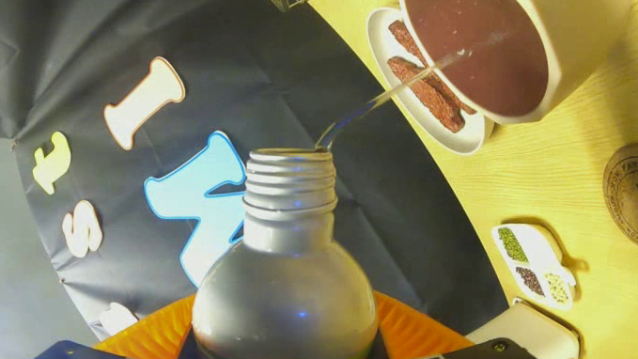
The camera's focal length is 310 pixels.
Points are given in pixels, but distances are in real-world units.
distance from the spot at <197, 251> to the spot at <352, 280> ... 62.3 cm
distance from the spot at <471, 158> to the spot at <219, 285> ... 39.7 cm
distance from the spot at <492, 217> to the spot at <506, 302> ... 29.8 cm
